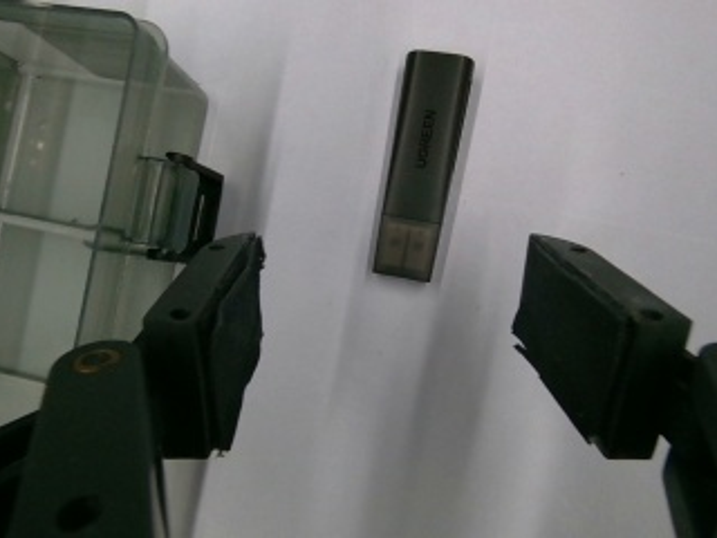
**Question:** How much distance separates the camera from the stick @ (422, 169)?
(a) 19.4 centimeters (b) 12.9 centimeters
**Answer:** (b)

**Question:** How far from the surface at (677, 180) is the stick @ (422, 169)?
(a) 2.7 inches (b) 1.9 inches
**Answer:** (a)

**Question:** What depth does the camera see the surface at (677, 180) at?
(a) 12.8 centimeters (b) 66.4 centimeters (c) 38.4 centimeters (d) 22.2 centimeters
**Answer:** (a)

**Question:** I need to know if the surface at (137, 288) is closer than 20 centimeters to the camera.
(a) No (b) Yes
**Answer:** (b)

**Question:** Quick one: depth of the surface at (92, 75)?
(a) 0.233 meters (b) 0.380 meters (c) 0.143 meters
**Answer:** (c)

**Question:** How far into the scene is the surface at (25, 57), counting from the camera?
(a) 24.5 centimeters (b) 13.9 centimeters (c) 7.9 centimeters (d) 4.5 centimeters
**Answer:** (b)

